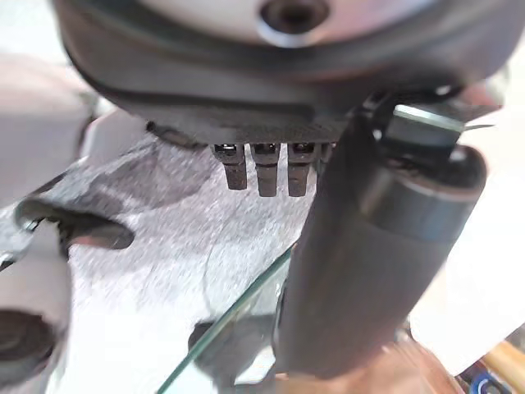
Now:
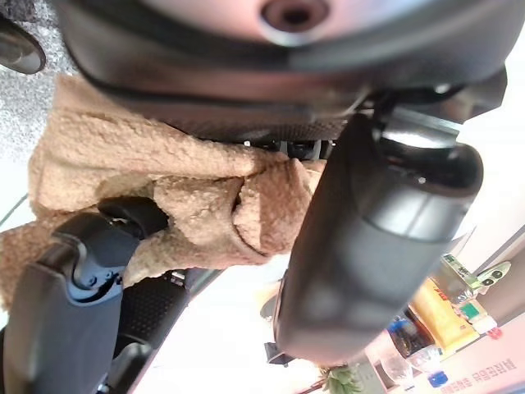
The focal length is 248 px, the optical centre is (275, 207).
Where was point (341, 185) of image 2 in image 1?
on the gripper
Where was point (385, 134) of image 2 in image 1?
moved
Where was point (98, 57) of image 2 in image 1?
on the gripper
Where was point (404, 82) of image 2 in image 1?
on the gripper
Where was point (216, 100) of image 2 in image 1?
on the gripper
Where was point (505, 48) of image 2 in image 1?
on the gripper
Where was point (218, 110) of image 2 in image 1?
on the gripper
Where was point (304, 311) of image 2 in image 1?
on the gripper
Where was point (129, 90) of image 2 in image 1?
on the gripper
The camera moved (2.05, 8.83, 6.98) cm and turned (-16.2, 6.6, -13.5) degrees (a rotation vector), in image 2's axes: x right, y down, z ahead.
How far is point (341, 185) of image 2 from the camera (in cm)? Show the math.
Same point in image 1: it moves with the camera, so can't triangulate
Estimated depth ≈ 6.0 cm
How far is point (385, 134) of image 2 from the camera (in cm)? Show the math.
Same point in image 1: it moved, so can't triangulate
Estimated depth ≈ 5.5 cm
